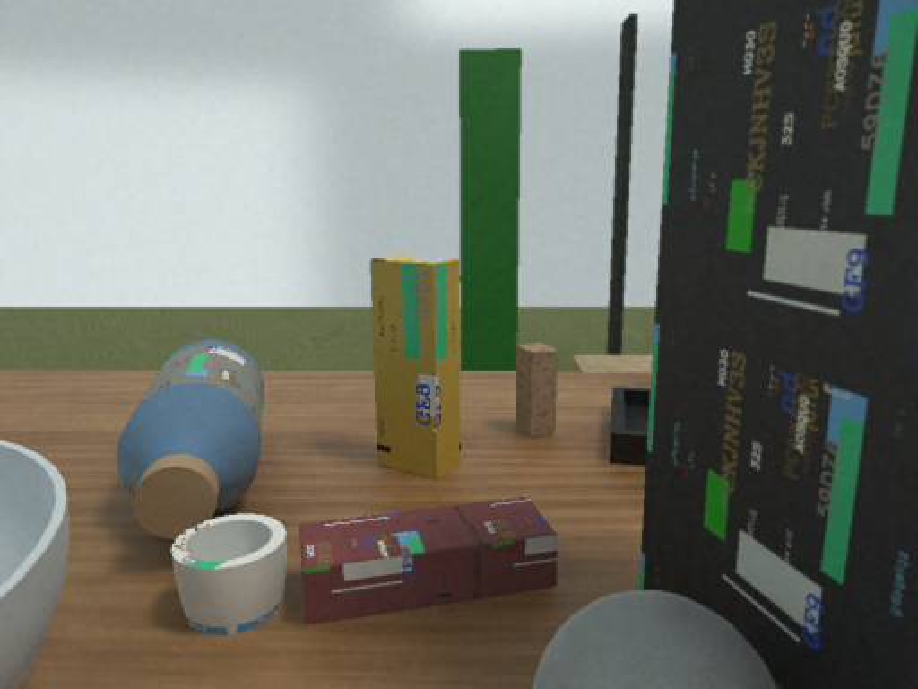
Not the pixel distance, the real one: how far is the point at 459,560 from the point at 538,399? Approx. 17.6 cm.
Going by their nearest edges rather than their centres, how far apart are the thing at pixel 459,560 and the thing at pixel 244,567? Approx. 0.5 cm.
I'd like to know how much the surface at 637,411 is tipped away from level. Approx. 2 deg.
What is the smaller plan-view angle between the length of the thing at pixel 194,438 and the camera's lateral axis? Approx. 76 deg.
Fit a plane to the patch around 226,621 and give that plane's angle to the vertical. Approx. 10 deg.
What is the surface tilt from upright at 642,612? Approx. 82 deg.
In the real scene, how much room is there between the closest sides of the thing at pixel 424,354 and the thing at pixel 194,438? Approx. 5.9 cm.
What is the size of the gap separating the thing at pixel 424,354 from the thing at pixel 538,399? Approx. 5.9 cm.
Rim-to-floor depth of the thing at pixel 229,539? Approx. 2.0 cm.
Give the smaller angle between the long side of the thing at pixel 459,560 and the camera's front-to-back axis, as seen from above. Approx. 76 deg.
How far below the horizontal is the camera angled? Approx. 13 deg.
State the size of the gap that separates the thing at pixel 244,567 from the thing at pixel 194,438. Approx. 1.0 cm.
